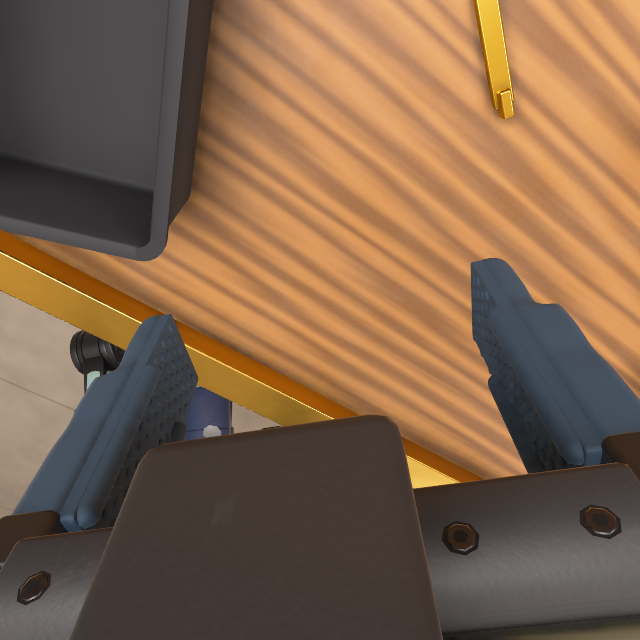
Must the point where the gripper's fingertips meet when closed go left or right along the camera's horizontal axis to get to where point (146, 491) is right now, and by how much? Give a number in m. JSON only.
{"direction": "left", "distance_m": 0.020}

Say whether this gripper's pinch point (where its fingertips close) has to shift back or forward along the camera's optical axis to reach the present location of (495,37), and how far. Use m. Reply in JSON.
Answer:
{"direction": "forward", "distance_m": 0.133}

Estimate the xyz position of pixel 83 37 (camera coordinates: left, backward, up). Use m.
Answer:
(0.143, -0.291, 0.170)

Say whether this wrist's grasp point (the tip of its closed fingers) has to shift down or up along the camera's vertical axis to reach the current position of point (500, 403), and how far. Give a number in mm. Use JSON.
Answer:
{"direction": "down", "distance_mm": 21}

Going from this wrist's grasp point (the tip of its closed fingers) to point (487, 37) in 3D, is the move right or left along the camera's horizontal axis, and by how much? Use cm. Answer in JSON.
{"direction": "right", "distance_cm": 10.0}

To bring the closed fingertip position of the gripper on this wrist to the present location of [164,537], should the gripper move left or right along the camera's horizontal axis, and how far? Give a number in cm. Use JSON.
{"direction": "left", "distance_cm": 1.7}

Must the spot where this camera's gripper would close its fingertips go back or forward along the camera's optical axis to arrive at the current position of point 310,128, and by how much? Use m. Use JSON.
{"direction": "forward", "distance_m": 0.165}

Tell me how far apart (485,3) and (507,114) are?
6.4 centimetres

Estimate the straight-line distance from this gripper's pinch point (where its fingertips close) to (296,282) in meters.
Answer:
0.231

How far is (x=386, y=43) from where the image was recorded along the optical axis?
29.7 centimetres

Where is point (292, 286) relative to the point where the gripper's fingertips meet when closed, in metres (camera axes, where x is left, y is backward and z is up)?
(0.024, -0.229, 0.028)

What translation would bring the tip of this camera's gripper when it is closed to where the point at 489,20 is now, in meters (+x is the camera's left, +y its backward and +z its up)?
(-0.099, -0.128, 0.179)

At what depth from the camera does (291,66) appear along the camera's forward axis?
0.304 metres

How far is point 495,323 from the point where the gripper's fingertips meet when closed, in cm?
5.7

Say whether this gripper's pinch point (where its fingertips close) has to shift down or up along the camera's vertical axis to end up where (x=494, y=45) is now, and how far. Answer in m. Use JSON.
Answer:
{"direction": "up", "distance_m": 0.168}

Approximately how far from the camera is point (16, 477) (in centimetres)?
163.9

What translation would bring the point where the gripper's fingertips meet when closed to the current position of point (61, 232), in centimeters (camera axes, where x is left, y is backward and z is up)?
(14.5, -10.9, 5.0)

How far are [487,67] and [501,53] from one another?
10mm

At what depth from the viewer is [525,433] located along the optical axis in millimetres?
116
